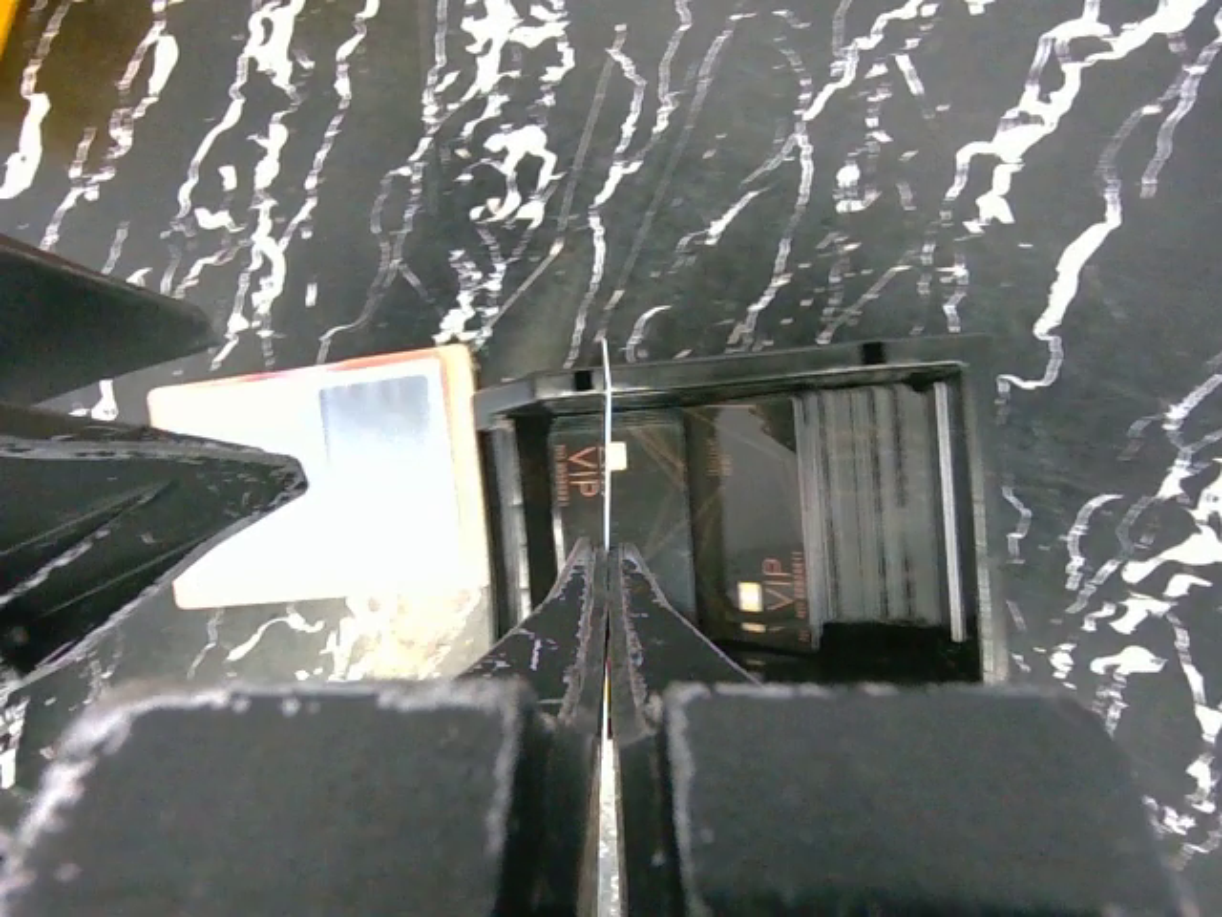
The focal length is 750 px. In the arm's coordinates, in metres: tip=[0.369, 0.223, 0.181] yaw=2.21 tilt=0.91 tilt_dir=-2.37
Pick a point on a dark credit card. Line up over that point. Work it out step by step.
Dark credit card: at (652, 520)
Where the gripper would land: (680, 524)
Offset right in the picture ≈ -0.012 m
Offset up in the picture ≈ 0.001 m
Picture right, in the arm's axes = (cos(yaw), sin(yaw)) = (cos(2.21), sin(2.21)) = (-0.597, 0.803)
Picture up, in the arm's axes = (-sin(yaw), cos(yaw)) = (-0.803, -0.597)
Move = offset right * picture right + offset up * picture up = -0.012 * (-0.597, 0.803) + 0.001 * (-0.803, -0.597) = (0.006, -0.010) m
New position = tip + move = (0.369, 0.223) + (0.006, -0.010) = (0.375, 0.213) m
Distance to move = sqrt(0.006^2 + (-0.010)^2) = 0.012 m
Lined up before moving (within 0.02 m)? 0.012 < 0.02, so yes
